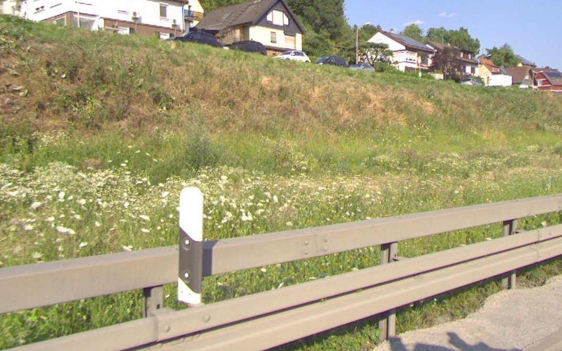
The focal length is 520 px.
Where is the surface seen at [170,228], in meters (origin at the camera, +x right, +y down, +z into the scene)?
(-1.43, 0.65, 6.78)

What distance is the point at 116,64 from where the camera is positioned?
18204 mm

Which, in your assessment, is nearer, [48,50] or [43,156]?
[43,156]

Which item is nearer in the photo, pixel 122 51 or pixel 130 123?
pixel 130 123

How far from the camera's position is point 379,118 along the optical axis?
3091 centimetres

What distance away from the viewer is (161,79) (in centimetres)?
2018

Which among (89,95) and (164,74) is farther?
(164,74)

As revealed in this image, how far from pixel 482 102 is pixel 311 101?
24958 millimetres

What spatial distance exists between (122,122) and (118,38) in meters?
7.38

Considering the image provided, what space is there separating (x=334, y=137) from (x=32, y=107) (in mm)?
14155

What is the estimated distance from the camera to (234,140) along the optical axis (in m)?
16.9

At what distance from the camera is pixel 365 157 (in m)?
21.0

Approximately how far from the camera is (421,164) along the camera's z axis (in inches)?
808

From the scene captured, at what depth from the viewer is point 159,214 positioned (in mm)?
6086

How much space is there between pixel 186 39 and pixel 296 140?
43.9 ft

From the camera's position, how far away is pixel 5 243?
7195 mm

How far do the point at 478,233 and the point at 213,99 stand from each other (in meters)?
14.2

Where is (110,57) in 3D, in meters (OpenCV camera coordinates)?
(-5.94, -3.96, 17.97)

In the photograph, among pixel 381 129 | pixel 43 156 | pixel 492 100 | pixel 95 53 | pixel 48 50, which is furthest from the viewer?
pixel 492 100

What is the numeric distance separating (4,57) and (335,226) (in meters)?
13.1

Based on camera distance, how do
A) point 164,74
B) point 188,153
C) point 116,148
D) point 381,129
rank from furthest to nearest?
point 381,129, point 164,74, point 188,153, point 116,148

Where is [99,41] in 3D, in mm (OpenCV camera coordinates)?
(-6509, -4630, 18473)

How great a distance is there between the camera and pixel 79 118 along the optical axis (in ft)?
49.9
